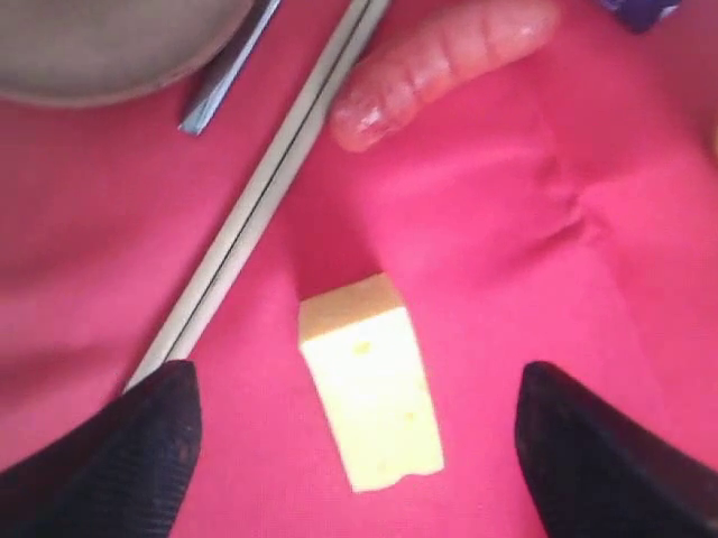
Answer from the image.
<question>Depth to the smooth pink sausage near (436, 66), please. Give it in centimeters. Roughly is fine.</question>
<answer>19 centimeters</answer>
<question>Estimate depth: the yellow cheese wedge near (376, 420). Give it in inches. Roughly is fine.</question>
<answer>7 inches</answer>
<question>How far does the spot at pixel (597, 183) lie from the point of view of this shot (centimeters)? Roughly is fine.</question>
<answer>20 centimeters</answer>
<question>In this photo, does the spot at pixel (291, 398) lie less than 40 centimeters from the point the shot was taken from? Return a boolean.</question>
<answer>true</answer>
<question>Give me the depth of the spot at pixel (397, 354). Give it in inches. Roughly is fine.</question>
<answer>6 inches</answer>
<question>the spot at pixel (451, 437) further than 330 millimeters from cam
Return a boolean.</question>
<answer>false</answer>
